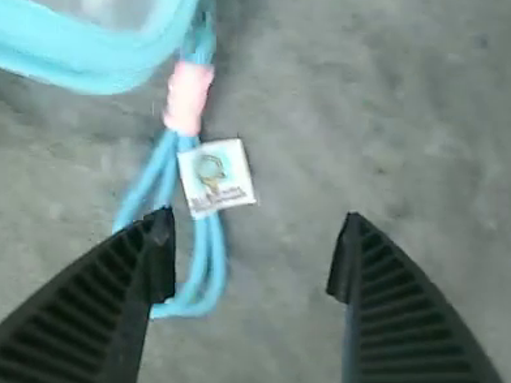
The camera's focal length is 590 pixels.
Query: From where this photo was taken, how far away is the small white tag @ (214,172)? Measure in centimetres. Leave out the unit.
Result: 25.1
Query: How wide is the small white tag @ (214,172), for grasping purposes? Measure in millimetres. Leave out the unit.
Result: 29
